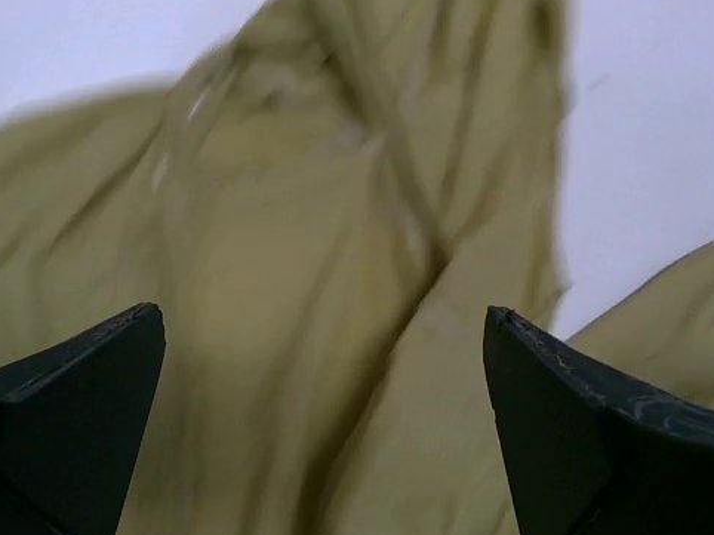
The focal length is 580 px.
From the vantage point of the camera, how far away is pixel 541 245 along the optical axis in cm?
39.6

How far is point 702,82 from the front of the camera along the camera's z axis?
17.91 inches

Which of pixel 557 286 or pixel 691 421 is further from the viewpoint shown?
pixel 557 286

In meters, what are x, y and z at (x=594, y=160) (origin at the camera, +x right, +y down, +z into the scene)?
(0.169, -0.076, 0.415)

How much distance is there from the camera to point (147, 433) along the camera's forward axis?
0.303 metres

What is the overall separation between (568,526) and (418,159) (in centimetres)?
28.9

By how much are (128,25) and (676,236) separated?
0.404 meters

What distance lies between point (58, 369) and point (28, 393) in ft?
0.035

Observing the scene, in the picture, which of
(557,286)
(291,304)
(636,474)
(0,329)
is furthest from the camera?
(557,286)

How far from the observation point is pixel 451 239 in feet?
1.213

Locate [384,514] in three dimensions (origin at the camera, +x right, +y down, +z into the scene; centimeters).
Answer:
(1.6, 14.5, 34.5)

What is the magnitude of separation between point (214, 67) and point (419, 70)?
12.8 cm

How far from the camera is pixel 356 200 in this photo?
348mm

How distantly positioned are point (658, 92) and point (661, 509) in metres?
0.447

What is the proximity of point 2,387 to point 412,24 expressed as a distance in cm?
33.3

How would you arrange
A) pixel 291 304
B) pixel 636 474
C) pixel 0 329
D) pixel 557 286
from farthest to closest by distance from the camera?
pixel 557 286 > pixel 291 304 > pixel 0 329 > pixel 636 474

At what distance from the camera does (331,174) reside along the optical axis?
0.343 m

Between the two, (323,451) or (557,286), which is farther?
(557,286)

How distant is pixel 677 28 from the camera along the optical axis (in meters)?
0.446

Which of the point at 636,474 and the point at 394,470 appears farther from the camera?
the point at 394,470

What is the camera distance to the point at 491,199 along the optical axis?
38.1cm

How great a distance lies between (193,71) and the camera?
31.3 cm

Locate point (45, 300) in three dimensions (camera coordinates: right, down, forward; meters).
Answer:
(-0.157, 0.016, 0.287)
